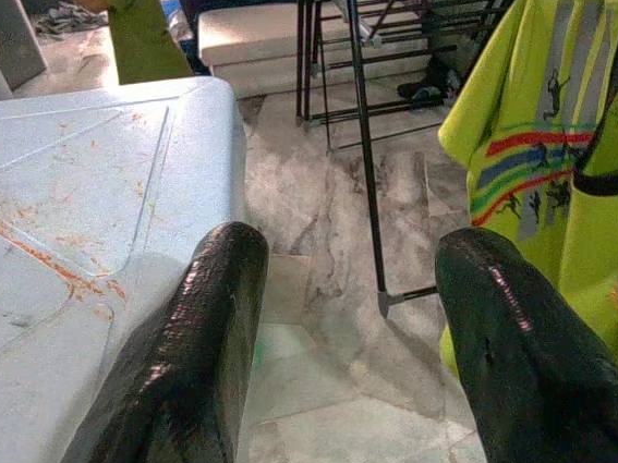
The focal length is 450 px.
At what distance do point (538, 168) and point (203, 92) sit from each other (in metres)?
0.370

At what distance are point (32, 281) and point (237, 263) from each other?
0.114 m

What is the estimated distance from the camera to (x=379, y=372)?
883mm

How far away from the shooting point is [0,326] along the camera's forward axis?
14.0 centimetres

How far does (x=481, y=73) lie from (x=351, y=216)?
28.34 inches

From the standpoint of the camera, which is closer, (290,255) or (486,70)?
(486,70)

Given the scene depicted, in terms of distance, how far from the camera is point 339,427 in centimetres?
81.6

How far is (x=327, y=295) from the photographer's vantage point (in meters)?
1.008

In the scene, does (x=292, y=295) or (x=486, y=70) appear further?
(x=292, y=295)

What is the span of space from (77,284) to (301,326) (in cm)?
83.1

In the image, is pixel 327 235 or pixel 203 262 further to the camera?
pixel 327 235

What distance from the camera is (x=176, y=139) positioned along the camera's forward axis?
0.742 feet

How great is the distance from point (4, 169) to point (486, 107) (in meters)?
0.442

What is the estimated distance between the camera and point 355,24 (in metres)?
0.747

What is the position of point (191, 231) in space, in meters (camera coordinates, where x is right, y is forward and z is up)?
(-0.046, 0.175, 0.000)

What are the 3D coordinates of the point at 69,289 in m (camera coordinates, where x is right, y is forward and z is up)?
(-0.081, 0.151, -0.019)

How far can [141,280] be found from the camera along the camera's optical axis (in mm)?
154

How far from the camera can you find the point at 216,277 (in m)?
0.074

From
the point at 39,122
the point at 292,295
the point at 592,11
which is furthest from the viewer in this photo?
the point at 292,295

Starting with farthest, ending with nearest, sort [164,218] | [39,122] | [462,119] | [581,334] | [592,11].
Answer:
[462,119] → [592,11] → [39,122] → [164,218] → [581,334]

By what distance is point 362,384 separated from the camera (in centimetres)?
86.8

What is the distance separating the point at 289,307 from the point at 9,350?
87.4cm

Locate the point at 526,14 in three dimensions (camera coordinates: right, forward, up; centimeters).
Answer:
(21.1, 41.7, 21.0)
